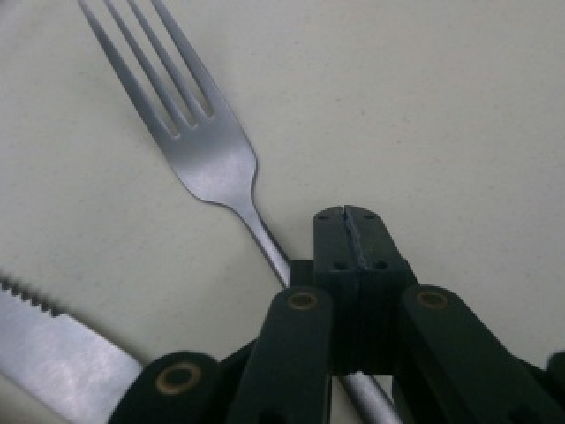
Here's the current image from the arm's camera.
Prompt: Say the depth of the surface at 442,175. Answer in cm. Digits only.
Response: 12.0

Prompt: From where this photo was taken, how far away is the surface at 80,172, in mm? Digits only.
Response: 120

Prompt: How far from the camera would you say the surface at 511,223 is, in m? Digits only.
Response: 0.116

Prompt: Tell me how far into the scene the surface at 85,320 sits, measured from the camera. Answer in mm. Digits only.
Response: 110

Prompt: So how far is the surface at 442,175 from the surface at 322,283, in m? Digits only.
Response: 0.067

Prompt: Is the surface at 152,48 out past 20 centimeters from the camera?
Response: Nope.

